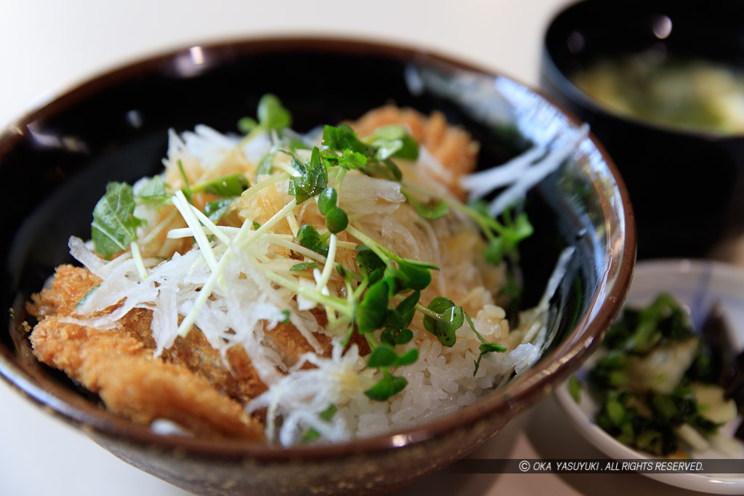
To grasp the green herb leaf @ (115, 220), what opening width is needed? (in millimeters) I'd say 13mm.
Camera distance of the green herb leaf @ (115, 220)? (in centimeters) Roughly 22.5cm.
